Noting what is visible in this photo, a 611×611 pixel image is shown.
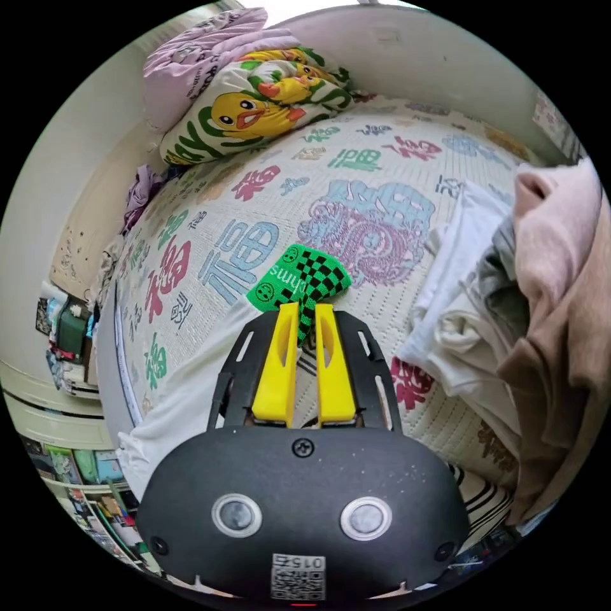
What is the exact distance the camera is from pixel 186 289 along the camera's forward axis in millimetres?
317

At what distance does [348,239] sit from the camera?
0.729 ft

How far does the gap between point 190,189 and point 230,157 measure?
0.21 m

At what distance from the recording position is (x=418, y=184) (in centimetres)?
21.7

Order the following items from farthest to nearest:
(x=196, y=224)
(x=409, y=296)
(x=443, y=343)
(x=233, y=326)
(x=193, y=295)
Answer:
(x=196, y=224) → (x=193, y=295) → (x=233, y=326) → (x=409, y=296) → (x=443, y=343)

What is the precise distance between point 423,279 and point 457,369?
10.4 cm

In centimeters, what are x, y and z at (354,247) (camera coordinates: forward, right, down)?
(21.5, 6.0, -7.8)

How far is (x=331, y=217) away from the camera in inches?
9.59

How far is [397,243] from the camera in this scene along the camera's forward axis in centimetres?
19.8

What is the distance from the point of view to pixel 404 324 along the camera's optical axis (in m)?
0.17

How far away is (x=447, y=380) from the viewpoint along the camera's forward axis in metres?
0.12

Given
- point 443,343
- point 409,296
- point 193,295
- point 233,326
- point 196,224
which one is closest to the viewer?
point 443,343

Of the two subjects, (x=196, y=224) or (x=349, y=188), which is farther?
(x=196, y=224)

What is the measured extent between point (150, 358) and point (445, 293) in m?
0.54

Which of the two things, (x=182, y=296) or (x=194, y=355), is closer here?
(x=194, y=355)

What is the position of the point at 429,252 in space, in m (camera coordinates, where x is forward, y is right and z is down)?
(0.179, 0.148, -0.068)

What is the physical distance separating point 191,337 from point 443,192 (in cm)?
48.4

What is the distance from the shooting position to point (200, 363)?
9.73 inches

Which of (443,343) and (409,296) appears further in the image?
(409,296)

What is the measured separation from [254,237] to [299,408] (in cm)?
26.6

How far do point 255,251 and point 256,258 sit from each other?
0.047 feet

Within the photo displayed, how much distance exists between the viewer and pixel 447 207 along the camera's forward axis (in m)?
0.19

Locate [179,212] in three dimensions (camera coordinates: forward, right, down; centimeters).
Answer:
(50.0, -46.6, -35.2)
